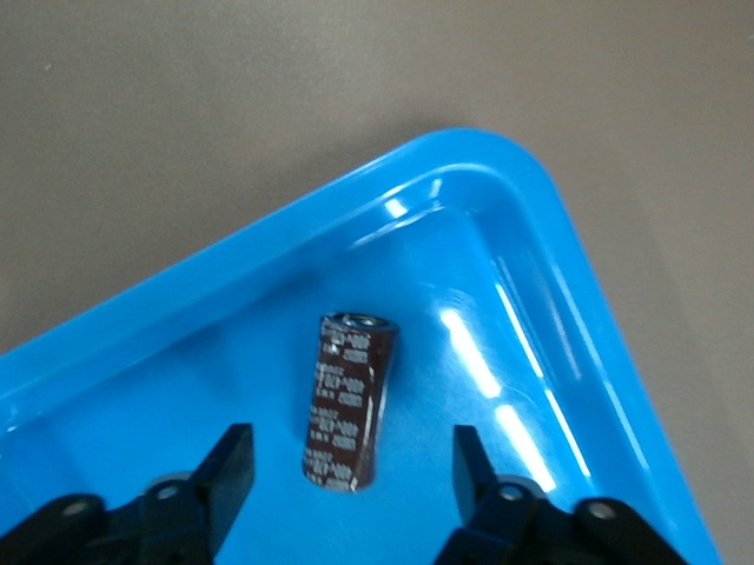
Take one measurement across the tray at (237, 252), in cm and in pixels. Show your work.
Real span ≈ 20.4 cm
Edge pixels: (21, 347), (624, 347)
Span in the image = 624 − 21 = 603 px
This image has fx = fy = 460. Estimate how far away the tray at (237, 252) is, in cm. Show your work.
Distance from the camera = focal length × real span / span in the image = 460 × 20.4 / 603 = 15.6 cm
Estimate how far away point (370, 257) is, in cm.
18.0
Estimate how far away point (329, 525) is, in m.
0.196
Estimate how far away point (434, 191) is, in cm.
16.3
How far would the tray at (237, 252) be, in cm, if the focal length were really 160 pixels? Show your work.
Distance from the camera = focal length × real span / span in the image = 160 × 20.4 / 603 = 5.4 cm
